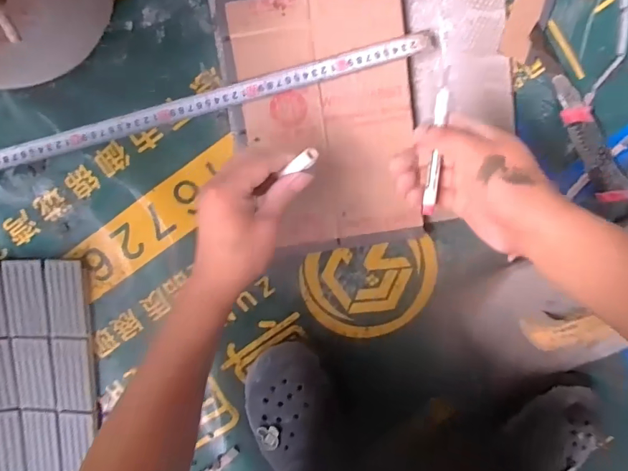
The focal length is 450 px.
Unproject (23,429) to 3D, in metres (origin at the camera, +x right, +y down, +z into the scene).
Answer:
(-0.373, 0.246, 0.578)

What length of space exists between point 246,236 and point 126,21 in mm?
312

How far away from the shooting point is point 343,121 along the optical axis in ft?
1.602

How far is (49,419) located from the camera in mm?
583

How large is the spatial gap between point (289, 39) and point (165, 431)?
0.397 m

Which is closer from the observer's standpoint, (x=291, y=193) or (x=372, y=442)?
(x=291, y=193)

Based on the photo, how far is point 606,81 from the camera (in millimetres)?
511

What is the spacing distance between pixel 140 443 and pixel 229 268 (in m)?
0.153

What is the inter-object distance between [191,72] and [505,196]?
14.42 inches

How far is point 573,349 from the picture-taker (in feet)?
1.869

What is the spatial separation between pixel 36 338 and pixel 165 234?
0.681 ft

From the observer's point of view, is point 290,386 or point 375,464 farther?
point 375,464

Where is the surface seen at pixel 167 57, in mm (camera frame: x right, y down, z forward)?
(-167, -203, 497)

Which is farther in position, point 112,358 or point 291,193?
point 112,358

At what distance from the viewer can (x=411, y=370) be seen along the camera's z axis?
2.051 feet

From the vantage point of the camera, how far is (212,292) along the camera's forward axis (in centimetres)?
37.2

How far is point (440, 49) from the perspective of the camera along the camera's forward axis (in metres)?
0.496

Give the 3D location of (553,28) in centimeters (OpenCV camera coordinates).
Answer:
(26.8, -23.4, 49.9)

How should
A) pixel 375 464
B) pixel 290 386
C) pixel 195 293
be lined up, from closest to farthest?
pixel 195 293, pixel 290 386, pixel 375 464

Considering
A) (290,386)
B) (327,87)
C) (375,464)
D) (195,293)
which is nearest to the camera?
(195,293)

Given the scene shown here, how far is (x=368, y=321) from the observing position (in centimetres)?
56.8

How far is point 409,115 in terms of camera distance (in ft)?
1.603

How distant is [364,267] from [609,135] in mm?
325
